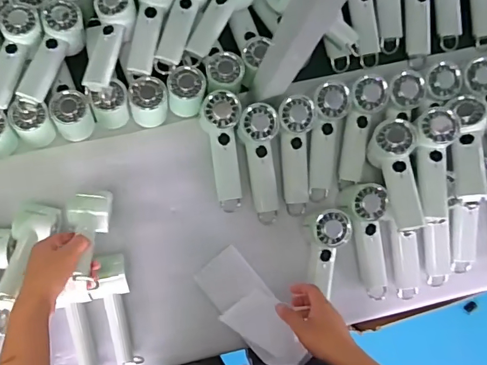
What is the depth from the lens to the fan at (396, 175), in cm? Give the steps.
Opposite edges: (388, 120), (401, 231)
Physical span across the view ≈ 18.3 cm
Span in the image = √((401 − 388)² + (231 − 120)²) = 112 px
Focal length ≈ 430 px
Depth = focal length × physical span ÷ span in the image = 430 × 18.3 ÷ 112 = 70.3 cm
